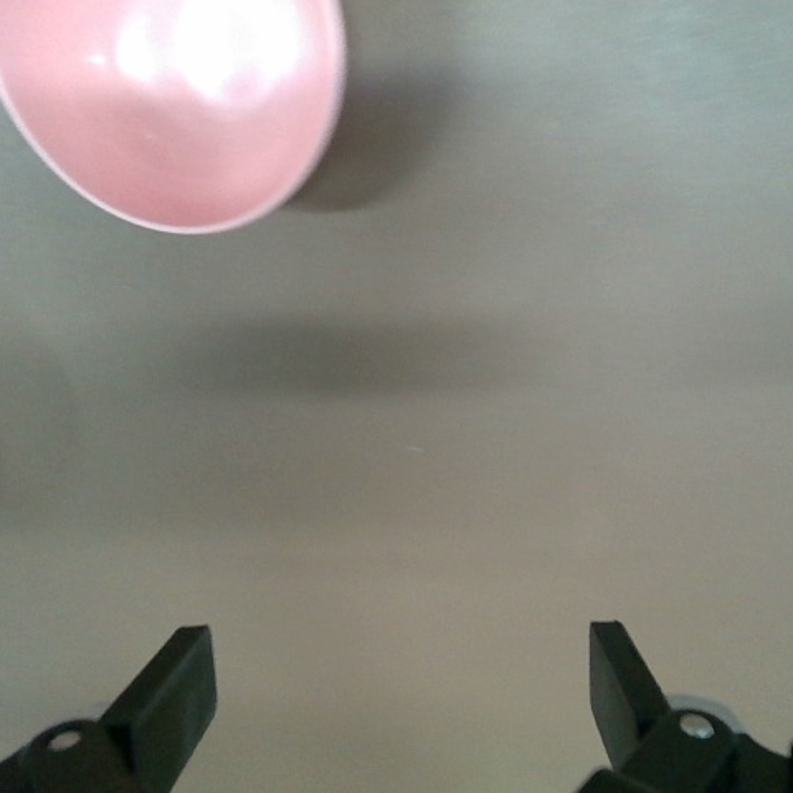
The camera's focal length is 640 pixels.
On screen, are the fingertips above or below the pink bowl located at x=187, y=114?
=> below
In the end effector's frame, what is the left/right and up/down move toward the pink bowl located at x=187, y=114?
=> 0.107 m left; 0.174 m up
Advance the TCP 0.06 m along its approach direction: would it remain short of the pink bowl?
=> yes
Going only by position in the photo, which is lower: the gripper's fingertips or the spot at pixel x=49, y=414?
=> the gripper's fingertips
